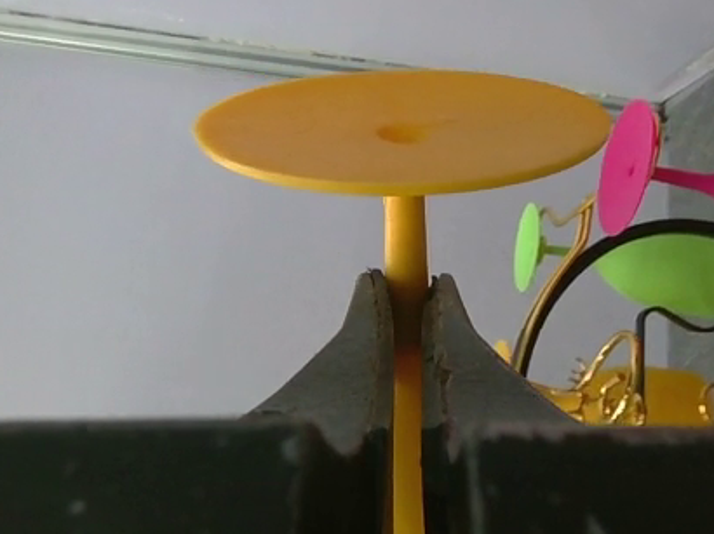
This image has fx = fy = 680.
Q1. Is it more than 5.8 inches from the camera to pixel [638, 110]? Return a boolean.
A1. true

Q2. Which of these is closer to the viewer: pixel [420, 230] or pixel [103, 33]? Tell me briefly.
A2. The closer one is pixel [420, 230].

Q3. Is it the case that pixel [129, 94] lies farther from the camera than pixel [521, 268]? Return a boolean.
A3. true

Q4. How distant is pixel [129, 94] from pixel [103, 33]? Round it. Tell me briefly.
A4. It comes to 3 inches.

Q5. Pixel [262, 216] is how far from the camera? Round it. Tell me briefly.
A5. The depth is 35 inches.

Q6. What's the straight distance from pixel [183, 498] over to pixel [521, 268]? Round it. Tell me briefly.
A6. Approximately 22 inches.

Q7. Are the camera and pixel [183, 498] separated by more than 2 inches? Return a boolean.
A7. false

